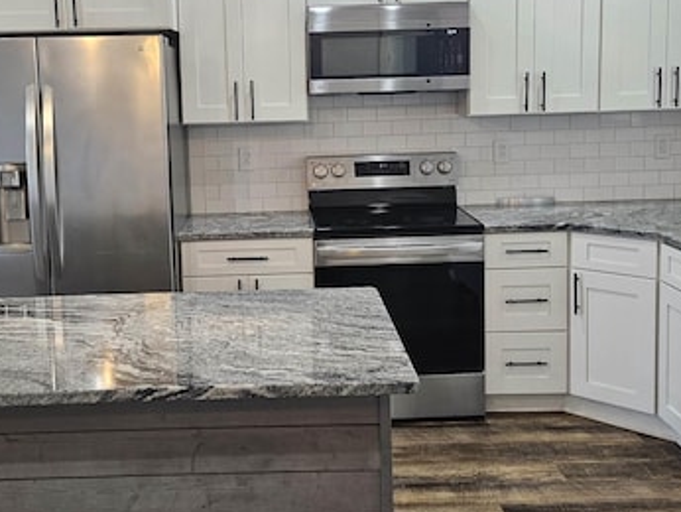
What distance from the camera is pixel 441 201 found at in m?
4.27

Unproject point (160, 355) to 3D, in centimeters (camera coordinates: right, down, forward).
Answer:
(-42, 23, 192)

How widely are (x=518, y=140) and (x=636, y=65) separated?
663 mm

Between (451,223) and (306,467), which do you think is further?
(451,223)

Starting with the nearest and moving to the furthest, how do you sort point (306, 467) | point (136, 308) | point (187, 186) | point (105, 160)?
point (306, 467), point (136, 308), point (105, 160), point (187, 186)

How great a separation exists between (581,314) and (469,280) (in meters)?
0.52

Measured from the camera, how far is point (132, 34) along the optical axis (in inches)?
143

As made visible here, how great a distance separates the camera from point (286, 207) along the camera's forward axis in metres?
4.29

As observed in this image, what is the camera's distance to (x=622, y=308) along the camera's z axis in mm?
3676

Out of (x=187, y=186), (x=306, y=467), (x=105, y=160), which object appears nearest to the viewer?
(x=306, y=467)

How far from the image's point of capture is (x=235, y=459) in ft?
6.22

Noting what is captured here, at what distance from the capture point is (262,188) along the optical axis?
13.9 feet

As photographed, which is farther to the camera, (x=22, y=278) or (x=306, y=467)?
(x=22, y=278)

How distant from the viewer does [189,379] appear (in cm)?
175

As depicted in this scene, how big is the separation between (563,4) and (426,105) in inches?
31.7

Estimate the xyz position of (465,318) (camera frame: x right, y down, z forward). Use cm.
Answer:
(56, 27, 382)

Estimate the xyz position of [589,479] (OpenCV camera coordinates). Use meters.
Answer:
(0.95, 0.85, 3.35)

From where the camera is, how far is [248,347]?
197 cm

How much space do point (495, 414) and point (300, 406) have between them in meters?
2.30

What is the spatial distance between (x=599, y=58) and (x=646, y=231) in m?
0.93

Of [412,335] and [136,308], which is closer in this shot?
[136,308]

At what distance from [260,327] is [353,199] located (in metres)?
2.16

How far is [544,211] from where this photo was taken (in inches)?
161
